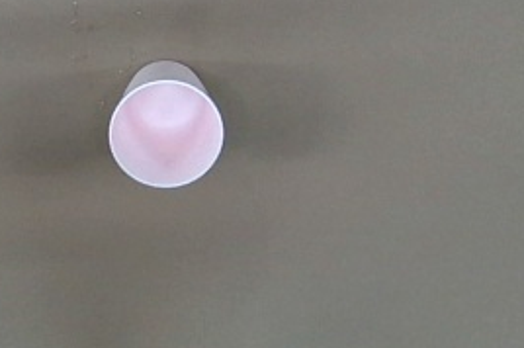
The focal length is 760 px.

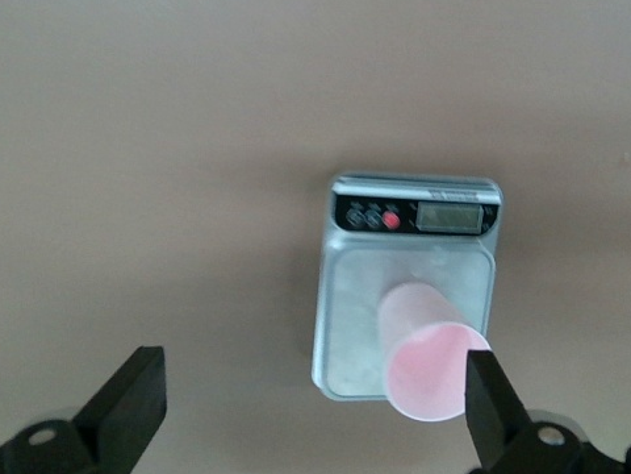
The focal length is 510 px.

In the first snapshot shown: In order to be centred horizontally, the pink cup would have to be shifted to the right.
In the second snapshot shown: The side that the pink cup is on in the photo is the right.
